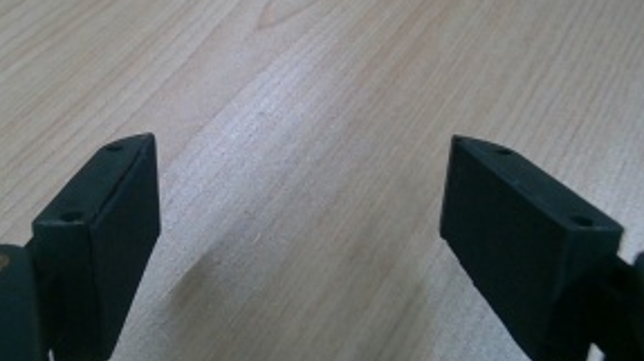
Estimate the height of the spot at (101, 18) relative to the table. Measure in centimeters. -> 0.0 centimetres.
